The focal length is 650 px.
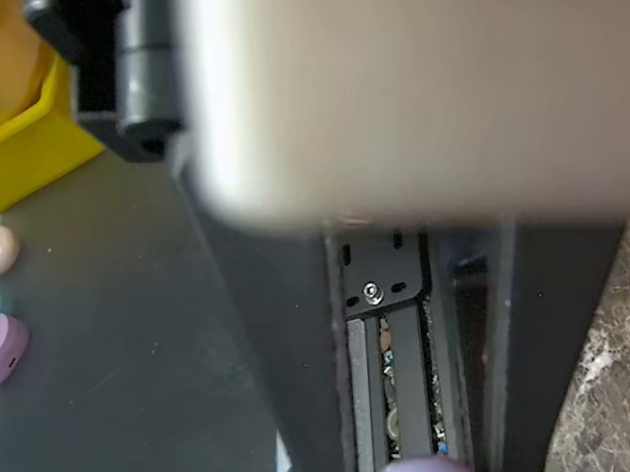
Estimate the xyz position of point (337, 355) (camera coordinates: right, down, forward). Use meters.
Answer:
(0.004, 0.017, 0.094)

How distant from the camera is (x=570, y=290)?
0.305 feet

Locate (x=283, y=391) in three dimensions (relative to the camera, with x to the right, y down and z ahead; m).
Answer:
(-0.004, 0.021, 0.095)

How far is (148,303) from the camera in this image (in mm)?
558

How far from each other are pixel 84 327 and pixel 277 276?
0.53 metres

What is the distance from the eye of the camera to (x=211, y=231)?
0.304 ft

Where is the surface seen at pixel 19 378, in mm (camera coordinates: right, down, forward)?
(-247, 117, 607)

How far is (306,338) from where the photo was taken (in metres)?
0.09

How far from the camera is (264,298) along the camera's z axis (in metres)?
0.09

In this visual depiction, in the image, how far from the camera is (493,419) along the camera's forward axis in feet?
0.33

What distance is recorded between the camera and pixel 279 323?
94 mm

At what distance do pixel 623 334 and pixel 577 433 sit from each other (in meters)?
0.06

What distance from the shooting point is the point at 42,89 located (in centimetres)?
63.9

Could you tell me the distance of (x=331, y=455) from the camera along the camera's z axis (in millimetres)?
95
